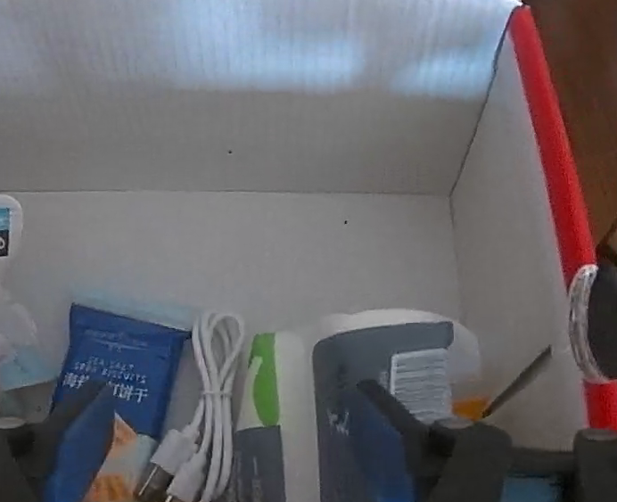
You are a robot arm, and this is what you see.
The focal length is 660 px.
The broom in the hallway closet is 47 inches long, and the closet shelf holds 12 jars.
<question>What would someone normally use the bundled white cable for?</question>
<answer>Charging or connecting electronic devices.</answer>
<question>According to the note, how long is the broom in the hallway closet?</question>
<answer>The broom is 47 inches long.</answer>
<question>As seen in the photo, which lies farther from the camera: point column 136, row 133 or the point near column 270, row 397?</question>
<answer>point column 136, row 133</answer>
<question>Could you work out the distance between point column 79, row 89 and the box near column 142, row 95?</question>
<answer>0.022 m</answer>
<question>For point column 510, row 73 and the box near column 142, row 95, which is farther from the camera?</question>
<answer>the box near column 142, row 95</answer>
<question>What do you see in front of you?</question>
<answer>I see the inside of a white box with a red edge, holding a blue biscuit packet, a bundled white cable and a white, grey and green package, with parts of my gripper in the foreground.</answer>
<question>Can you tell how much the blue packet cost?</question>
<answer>No, I can't tell its price from the picture.</answer>
